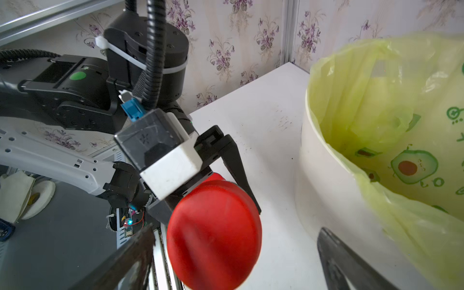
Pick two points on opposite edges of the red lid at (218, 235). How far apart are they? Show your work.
Real size ≈ 6.6 cm
Opposite edges: (167, 235), (261, 235)
Size in pixels = 261 − 167 = 94 px
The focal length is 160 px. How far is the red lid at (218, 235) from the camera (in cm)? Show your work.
Distance from the camera = focal length × real size / size in pixels = 160 × 6.6 / 94 = 11.2 cm
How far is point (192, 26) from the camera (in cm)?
55.6
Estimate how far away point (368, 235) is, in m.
0.17
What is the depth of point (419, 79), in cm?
23.5
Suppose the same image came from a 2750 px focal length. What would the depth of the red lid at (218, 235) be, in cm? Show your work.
Distance from the camera = focal length × real size / size in pixels = 2750 × 6.6 / 94 = 193.1 cm
